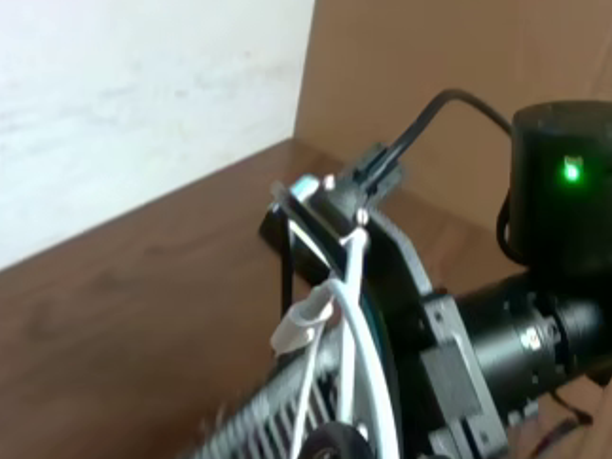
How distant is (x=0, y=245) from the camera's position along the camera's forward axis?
2.049 ft

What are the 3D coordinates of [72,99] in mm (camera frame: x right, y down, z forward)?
(-217, -121, 626)

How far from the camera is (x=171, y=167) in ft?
2.61

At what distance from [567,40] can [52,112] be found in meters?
0.59

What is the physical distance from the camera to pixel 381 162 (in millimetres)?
262

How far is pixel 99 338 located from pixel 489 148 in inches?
22.32

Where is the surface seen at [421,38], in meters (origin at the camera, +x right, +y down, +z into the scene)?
(0.162, -0.262, 0.853)

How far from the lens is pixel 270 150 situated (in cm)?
98.1

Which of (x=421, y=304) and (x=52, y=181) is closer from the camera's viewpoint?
(x=421, y=304)

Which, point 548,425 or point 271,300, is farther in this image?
point 271,300

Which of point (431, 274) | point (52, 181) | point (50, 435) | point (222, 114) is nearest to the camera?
point (50, 435)

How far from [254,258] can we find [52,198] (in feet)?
0.71

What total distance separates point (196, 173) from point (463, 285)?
0.38 meters

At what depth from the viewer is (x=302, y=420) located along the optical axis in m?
0.21

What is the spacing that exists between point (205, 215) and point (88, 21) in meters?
0.26

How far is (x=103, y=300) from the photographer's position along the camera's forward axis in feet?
2.05

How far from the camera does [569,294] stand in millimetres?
242

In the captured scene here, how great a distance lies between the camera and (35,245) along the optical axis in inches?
26.02

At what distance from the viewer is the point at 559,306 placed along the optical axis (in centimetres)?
24.2

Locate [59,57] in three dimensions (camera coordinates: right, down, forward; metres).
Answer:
(-0.215, -0.151, 0.591)

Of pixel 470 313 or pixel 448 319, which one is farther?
pixel 470 313

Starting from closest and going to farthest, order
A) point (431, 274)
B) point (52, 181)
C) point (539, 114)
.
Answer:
point (539, 114) < point (52, 181) < point (431, 274)

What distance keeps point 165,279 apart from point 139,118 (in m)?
0.18
